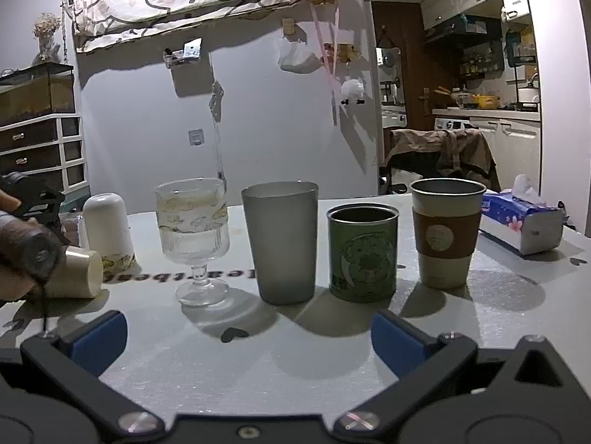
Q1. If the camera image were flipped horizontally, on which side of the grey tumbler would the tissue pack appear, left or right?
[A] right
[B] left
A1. B

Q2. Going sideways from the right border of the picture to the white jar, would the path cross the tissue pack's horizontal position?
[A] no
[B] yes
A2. B

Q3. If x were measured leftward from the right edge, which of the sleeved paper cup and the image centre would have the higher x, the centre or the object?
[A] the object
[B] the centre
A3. B

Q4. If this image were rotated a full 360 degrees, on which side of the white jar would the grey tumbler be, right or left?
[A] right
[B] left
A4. A

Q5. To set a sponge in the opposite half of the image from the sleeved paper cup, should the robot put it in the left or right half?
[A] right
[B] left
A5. B

